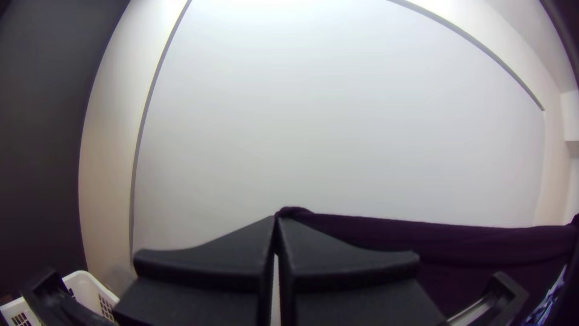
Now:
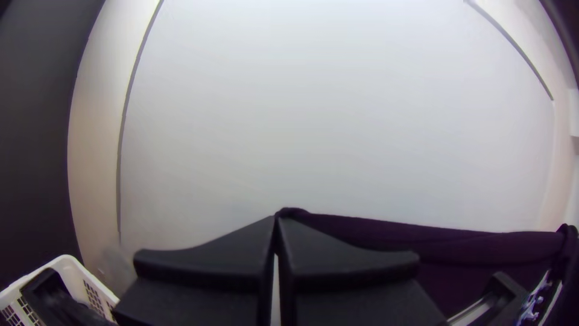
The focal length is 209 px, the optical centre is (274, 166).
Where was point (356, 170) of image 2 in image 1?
[350, 204]
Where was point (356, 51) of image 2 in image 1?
[352, 98]
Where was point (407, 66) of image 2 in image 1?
[398, 109]
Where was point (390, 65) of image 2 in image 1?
[382, 110]
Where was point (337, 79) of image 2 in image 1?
[335, 125]
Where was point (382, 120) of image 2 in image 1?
[374, 160]
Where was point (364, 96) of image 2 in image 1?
[358, 140]
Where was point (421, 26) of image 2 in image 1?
[413, 68]
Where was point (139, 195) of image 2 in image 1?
[155, 220]
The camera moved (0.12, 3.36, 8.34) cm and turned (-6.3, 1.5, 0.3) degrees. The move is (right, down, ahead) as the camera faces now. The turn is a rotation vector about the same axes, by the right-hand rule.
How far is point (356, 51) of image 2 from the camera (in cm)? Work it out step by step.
In image 1: (352, 98)
Lens distortion: too large to triangulate
Depth by eye ≈ 41.8 cm
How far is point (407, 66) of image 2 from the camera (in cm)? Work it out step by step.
In image 1: (398, 109)
Lens distortion: too large to triangulate
Depth by eye ≈ 39.0 cm
